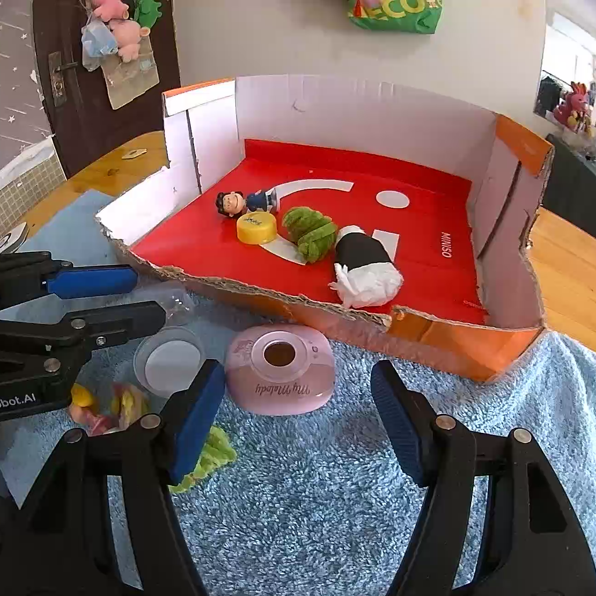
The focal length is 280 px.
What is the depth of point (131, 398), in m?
0.119
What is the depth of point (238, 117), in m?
0.266
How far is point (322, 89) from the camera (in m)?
0.221
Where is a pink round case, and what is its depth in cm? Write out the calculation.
Pixel: (280, 372)
Endpoints: (227, 375), (334, 365)
Size in pixels = sqrt((334 - 227)**2 + (375 - 365)**2) = 107 px
True size ~ 4.4 cm
Distance = focal length * true size / size in pixels = 280 * 4.4 / 107 = 11.5 cm
